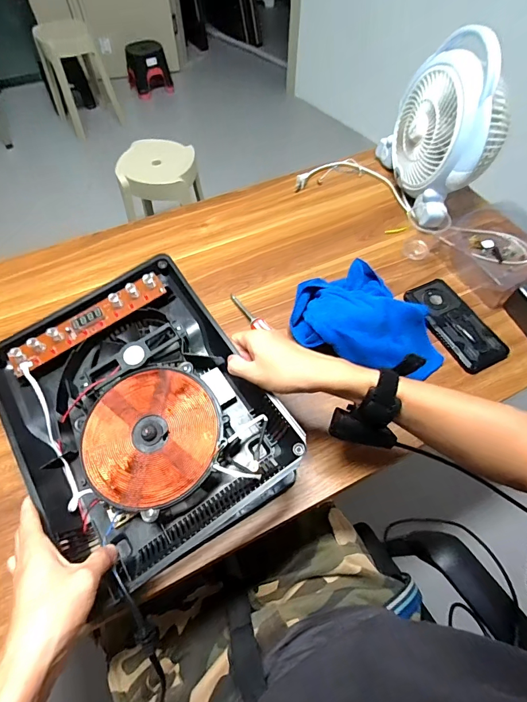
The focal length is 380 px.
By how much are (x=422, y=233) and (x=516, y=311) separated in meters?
0.208

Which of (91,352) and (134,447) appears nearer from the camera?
(134,447)

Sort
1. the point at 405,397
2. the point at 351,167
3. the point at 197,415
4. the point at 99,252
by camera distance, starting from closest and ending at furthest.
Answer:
the point at 405,397, the point at 197,415, the point at 99,252, the point at 351,167

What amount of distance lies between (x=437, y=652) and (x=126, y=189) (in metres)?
1.405

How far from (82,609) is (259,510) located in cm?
21.7

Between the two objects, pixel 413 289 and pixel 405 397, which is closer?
pixel 405 397

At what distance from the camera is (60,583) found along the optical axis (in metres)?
0.306

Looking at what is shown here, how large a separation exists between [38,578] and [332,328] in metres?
0.422

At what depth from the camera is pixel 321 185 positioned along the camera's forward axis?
80.8cm

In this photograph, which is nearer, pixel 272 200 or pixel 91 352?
pixel 91 352

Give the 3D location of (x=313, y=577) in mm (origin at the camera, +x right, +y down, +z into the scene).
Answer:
(74, 335, 563)

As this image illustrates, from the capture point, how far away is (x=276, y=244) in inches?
27.68

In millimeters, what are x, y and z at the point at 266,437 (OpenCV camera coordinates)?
(4, 101, 444)

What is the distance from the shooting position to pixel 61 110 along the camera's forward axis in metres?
2.270

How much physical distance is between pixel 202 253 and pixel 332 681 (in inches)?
24.22

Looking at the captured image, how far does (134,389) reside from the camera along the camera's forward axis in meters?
0.448

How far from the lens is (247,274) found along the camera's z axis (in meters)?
0.667

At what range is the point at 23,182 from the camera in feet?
7.006

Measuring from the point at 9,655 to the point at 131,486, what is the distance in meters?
0.154

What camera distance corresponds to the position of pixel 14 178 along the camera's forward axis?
2.124 meters

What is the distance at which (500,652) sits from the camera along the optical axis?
0.320 m

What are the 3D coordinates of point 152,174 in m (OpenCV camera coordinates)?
(-0.386, -0.614, 1.324)

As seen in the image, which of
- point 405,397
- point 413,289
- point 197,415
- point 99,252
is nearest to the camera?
point 405,397
